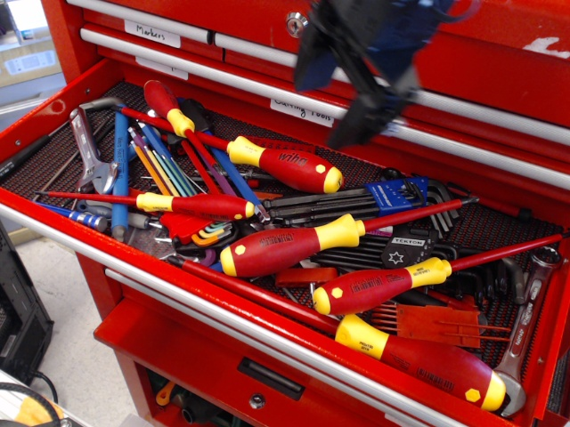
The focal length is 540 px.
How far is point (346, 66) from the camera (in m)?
0.315
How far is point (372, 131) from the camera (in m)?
0.330
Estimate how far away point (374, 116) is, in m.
0.299
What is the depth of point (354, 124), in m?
0.305
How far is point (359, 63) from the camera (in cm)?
31.1
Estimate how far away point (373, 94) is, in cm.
29.5
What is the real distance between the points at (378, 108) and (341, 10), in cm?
6.1
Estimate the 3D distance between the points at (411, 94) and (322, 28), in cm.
7.3
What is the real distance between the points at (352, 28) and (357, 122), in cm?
5.0
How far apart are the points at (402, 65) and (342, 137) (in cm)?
5.3
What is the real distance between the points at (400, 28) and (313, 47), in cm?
6.3
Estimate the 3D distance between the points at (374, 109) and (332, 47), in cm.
5.6
